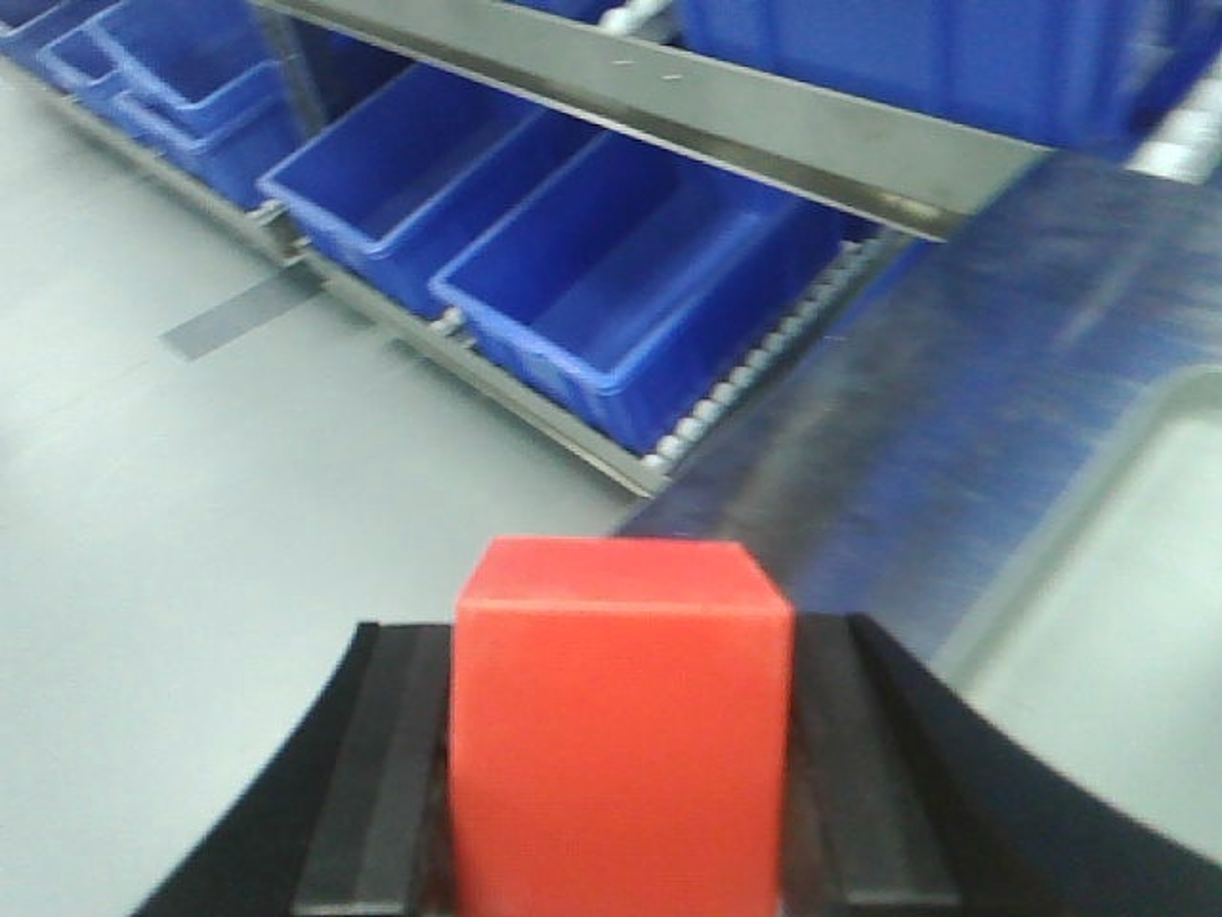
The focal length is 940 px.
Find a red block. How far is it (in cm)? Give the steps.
Pixel: (623, 736)
Opposite edges: (449, 725), (789, 732)
Size in the image = √((789 − 449)² + (732 − 725)²) = 340 px
Actual size ≈ 3.5 cm
Depth = focal length × actual size ÷ size in the image = 940 × 3.5 ÷ 340 = 9.7 cm
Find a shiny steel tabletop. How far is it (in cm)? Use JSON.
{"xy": [955, 419], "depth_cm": 42.4}
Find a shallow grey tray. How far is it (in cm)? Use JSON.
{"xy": [1127, 574], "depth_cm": 37.1}
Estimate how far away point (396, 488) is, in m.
1.463
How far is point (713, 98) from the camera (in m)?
0.720
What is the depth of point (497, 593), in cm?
9.5
